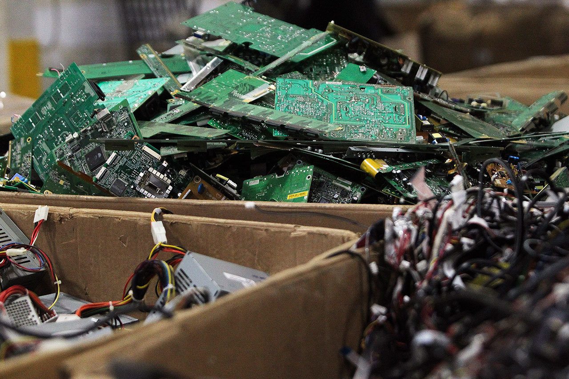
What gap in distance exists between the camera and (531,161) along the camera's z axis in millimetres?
2264

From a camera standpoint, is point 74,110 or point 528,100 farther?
point 528,100

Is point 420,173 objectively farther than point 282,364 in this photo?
Yes

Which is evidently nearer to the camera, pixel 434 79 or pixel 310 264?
pixel 310 264

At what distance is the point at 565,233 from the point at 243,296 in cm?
81

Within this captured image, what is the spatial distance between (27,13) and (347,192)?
15.8ft

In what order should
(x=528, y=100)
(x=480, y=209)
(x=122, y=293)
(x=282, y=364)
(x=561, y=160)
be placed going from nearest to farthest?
(x=282, y=364)
(x=480, y=209)
(x=122, y=293)
(x=561, y=160)
(x=528, y=100)

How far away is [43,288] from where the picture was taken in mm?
2035

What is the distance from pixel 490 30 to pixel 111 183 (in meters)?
4.00

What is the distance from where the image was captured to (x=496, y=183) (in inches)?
82.1

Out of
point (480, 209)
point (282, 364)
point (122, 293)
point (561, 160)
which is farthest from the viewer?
point (561, 160)

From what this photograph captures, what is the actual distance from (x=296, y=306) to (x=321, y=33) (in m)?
1.85

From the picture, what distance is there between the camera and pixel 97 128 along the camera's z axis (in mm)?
2258

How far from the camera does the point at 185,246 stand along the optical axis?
1796 millimetres

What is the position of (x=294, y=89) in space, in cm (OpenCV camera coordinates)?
(4, -44, 232)

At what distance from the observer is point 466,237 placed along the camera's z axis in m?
1.38

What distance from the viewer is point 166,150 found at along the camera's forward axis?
2.19 m

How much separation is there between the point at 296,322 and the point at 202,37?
2000mm

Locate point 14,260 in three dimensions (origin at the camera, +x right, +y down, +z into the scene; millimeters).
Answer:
(-959, 253, 1887)

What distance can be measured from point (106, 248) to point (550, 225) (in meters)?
1.45

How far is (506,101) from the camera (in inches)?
119

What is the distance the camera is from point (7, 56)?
210 inches

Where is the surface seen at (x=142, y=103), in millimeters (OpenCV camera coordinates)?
(-664, -400, 2475)
